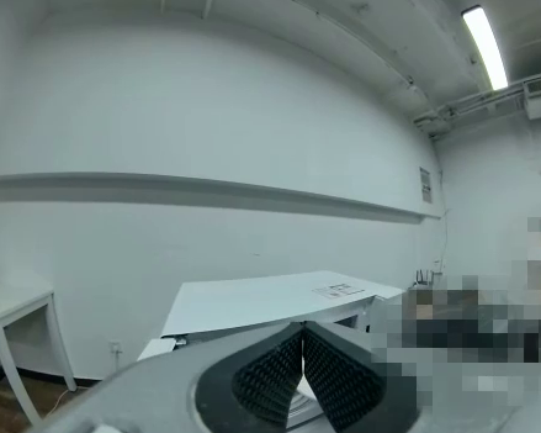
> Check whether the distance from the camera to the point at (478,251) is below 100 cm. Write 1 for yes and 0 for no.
0
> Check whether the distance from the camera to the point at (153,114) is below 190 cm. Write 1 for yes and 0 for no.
1
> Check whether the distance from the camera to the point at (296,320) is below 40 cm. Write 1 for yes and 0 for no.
1
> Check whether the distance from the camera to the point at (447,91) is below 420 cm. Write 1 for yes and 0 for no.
1
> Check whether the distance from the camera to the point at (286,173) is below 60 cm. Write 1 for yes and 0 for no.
0
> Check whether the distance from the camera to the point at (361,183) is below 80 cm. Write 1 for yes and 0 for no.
0
